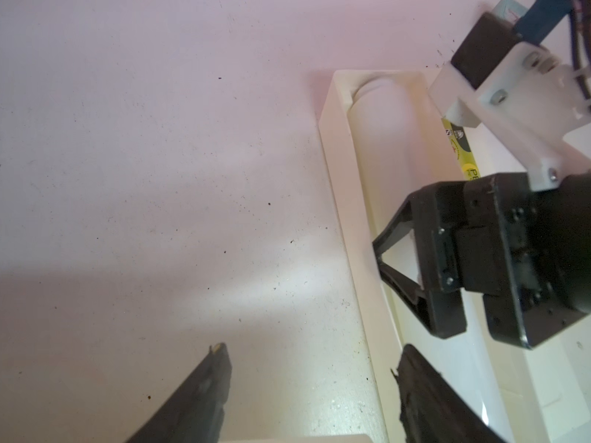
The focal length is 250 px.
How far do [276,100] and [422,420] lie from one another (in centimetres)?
26.3

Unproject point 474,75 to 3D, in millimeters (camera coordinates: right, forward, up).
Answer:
(99, 130, 76)

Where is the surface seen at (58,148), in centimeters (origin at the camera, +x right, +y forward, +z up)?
(-19.9, 22.0, 5.8)

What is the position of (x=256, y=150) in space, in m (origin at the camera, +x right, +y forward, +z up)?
(-0.037, 0.243, 0.065)

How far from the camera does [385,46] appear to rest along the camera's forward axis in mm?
303

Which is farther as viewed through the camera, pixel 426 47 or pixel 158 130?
pixel 426 47

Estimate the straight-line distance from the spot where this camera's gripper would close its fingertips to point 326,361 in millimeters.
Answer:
127

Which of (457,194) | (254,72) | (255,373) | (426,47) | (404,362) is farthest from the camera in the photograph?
(426,47)

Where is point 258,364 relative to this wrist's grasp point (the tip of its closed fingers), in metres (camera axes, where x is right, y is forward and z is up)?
(-0.035, 0.104, -0.057)

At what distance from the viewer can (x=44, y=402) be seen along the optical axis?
0.586ft

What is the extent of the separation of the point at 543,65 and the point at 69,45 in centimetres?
37.0

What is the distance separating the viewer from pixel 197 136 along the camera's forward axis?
0.239 meters

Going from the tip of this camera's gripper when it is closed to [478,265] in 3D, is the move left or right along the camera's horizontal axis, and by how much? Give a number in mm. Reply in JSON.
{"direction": "right", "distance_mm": 72}

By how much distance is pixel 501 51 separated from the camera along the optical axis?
4.61 inches

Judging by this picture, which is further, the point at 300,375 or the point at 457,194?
the point at 300,375

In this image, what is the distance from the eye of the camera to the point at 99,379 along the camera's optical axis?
0.185 meters

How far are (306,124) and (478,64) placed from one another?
6.24 inches

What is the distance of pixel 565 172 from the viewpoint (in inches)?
3.80

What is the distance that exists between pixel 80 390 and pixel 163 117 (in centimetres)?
21.0

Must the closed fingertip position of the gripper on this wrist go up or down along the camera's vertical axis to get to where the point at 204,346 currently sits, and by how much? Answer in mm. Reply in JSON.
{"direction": "down", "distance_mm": 41}

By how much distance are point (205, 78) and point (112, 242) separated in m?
0.169

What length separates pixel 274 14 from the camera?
290mm

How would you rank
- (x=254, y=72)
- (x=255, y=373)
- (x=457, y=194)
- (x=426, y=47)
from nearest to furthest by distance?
(x=457, y=194) < (x=255, y=373) < (x=254, y=72) < (x=426, y=47)

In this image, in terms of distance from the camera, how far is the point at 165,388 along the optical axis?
188 mm

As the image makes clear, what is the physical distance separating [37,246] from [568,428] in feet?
1.433

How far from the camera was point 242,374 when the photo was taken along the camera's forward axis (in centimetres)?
19.6

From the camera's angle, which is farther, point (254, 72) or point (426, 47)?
point (426, 47)
